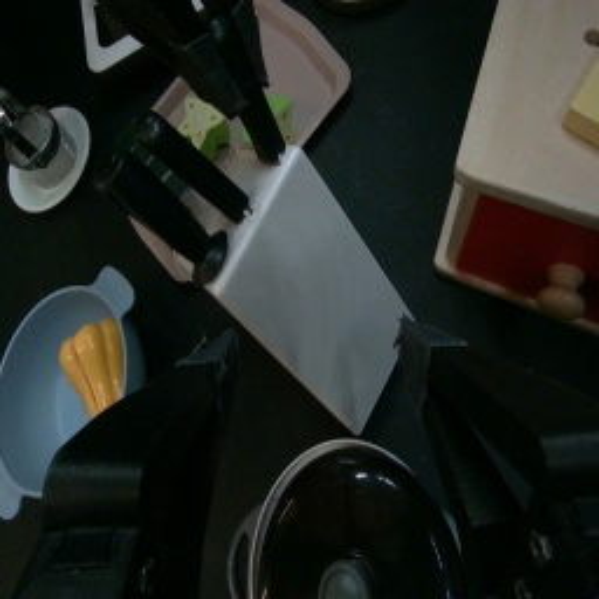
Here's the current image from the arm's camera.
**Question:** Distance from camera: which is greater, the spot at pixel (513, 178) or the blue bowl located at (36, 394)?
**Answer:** blue bowl located at (36, 394)

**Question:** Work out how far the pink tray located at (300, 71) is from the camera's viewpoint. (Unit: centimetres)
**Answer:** 35.1

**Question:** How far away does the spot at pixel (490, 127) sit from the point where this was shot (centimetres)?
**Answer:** 18.6

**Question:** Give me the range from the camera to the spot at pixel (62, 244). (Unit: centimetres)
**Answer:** 36.8

